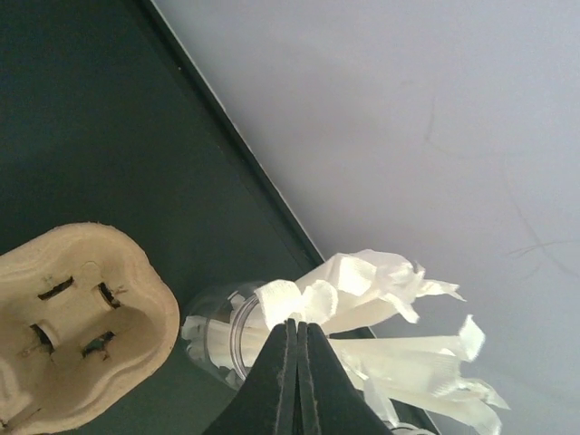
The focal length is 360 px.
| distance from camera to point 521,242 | 25.1 centimetres |
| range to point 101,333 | 24.6 centimetres |
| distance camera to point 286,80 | 32.3 centimetres |
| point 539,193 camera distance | 22.5 centimetres |
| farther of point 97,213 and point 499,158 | point 97,213 |
